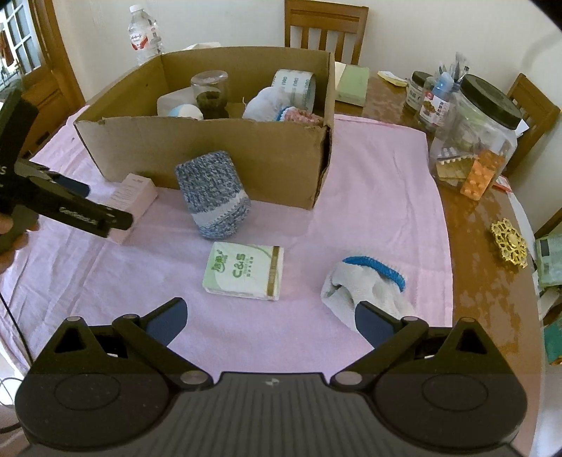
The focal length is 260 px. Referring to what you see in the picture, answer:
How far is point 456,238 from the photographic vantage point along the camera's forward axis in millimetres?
256

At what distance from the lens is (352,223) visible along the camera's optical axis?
10.26 inches

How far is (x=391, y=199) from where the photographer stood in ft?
0.92

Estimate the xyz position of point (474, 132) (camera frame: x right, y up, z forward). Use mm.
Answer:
(232, 130, 226)

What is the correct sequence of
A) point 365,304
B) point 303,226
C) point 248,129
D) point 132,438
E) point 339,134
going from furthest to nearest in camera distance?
point 339,134 > point 303,226 > point 248,129 > point 365,304 > point 132,438

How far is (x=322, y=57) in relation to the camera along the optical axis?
0.29 metres

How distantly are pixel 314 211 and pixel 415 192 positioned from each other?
0.447 feet

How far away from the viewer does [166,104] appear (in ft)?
1.07

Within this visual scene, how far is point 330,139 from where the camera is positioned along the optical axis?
209 millimetres

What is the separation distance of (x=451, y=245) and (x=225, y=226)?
24.5 cm

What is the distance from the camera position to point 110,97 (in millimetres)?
277

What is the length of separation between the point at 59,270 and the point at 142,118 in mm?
190

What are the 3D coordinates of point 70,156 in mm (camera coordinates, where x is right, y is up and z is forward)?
(-374, 151, 329)

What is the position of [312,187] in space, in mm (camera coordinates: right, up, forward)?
(30, 52, 247)

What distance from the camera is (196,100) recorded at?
0.31m

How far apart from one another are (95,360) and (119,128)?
0.867 ft

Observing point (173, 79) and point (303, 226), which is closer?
point (303, 226)

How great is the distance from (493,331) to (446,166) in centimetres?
21.9

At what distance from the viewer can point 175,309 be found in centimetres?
10.6

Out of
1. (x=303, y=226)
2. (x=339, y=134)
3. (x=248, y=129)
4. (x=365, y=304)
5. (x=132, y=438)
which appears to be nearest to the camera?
(x=132, y=438)

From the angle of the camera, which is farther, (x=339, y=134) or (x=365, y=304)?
(x=339, y=134)

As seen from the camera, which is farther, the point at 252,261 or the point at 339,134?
the point at 339,134

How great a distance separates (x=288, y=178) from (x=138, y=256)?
170 mm
